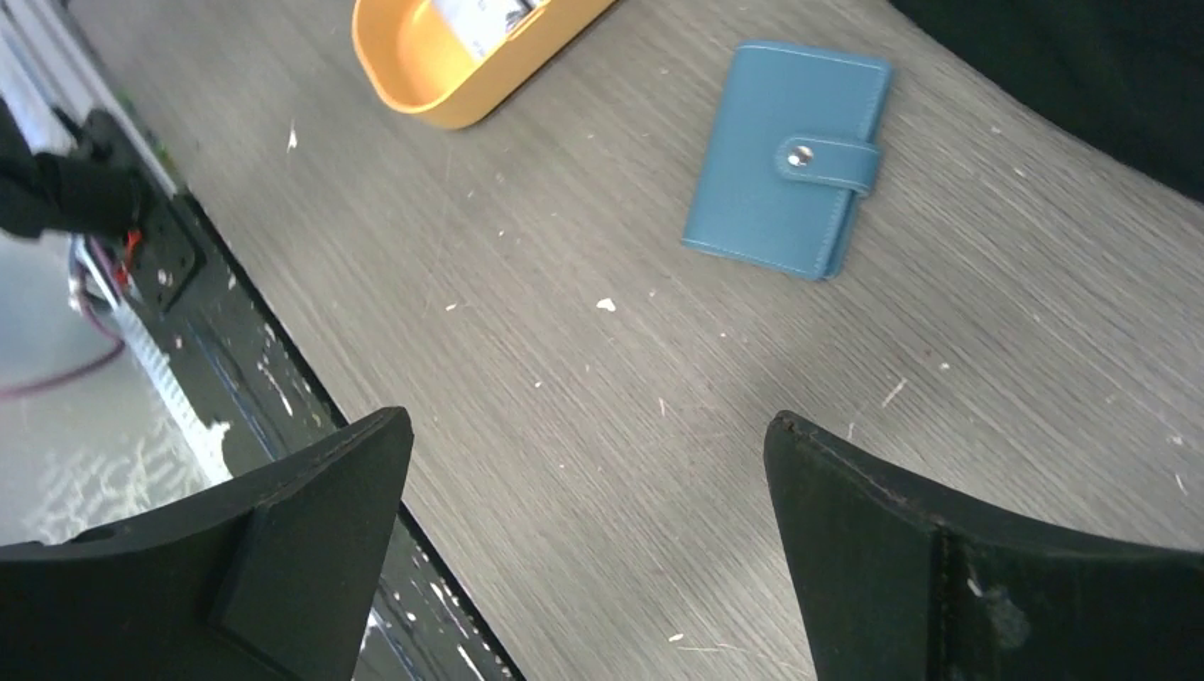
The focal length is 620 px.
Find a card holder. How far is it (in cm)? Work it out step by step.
Pixel: (788, 176)
Edge pixels: (763, 266), (822, 50)
Size in the image = √((822 - 763)² + (266 - 50)²) = 224 px
Physical size ≈ 10.4 cm
Depth = focal length × physical size / size in the image = 620 × 10.4 / 224 = 28.8 cm
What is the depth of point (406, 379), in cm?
40.2
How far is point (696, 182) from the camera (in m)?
0.33
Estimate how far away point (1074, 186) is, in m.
0.26
